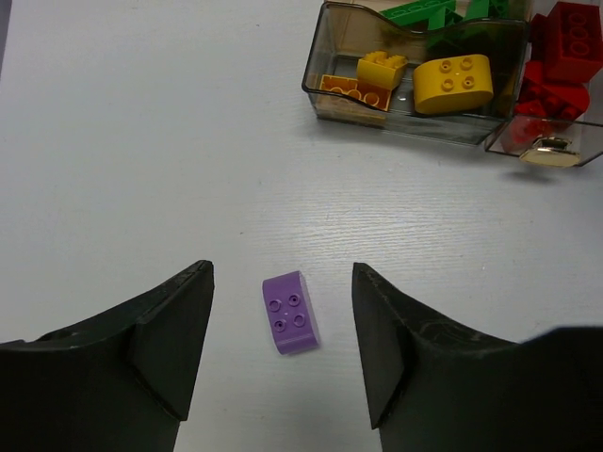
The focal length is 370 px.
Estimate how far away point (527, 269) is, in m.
0.302
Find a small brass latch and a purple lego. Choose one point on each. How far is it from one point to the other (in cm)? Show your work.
Small brass latch: at (551, 151), depth: about 27.6 cm
Purple lego: at (294, 329), depth: about 28.4 cm
Difference in the image plane: about 23.7 cm
Depth difference = 28.4 - 27.6 = 0.8 cm
Total distance = sqrt(difference in the image plane^2 + depth difference^2) = sqrt(23.7^2 + 0.8^2) = 23.7 cm
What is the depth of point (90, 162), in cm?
39.1
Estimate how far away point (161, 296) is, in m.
0.103
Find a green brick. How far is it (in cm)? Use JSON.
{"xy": [405, 18], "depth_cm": 34.2}
